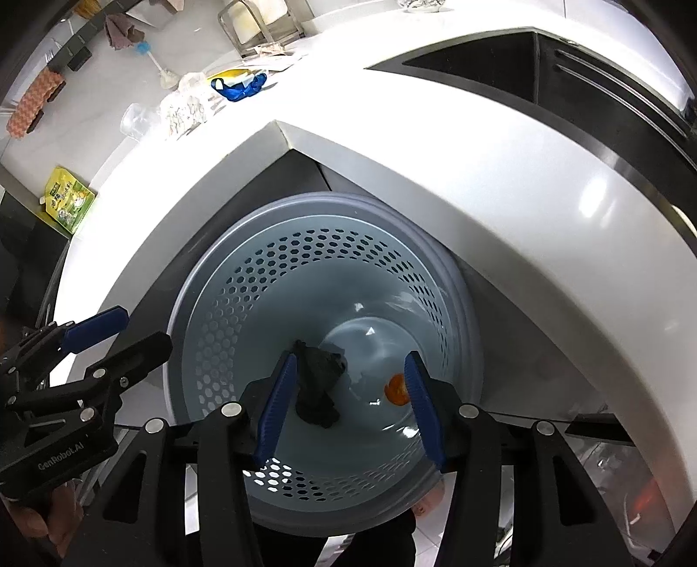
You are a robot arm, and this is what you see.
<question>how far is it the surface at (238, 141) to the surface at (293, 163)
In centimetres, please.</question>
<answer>Roughly 5.5 centimetres in a straight line.</answer>
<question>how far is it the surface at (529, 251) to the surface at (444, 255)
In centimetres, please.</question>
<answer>Roughly 7.1 centimetres in a straight line.</answer>
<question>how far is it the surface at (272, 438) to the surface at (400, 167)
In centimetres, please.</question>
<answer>Roughly 11.6 centimetres in a straight line.</answer>
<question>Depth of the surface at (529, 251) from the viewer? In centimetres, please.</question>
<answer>Approximately 7.5 centimetres.</answer>
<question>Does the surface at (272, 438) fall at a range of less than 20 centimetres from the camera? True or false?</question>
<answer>true</answer>
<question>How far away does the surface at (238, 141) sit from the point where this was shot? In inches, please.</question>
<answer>Somewhere near 6.6 inches.</answer>
